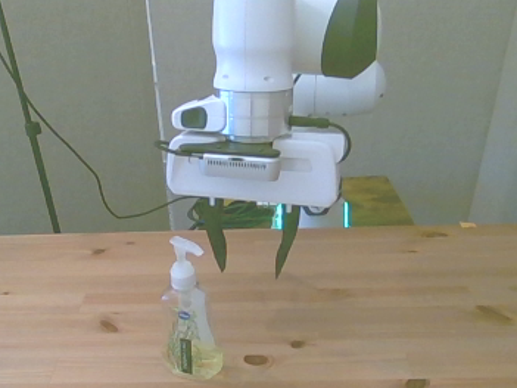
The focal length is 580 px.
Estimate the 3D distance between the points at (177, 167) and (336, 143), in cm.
18.2
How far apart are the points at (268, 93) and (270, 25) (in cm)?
6.3
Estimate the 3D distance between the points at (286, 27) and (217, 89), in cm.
9.2
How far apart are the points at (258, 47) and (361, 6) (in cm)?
13.2
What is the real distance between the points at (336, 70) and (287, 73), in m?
0.080
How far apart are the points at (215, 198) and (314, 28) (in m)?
0.213
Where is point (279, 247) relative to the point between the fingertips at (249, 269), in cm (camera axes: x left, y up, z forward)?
-3.3, 2.6, -3.6
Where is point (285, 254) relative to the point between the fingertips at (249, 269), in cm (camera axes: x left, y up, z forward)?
-4.1, 1.7, -3.4
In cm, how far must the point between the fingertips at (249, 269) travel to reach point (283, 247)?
6.0
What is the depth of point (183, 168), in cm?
66.8
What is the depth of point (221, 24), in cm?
57.1
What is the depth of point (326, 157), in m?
0.618
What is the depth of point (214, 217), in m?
0.692
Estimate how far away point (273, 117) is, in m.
0.601
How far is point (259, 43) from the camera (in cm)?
56.5
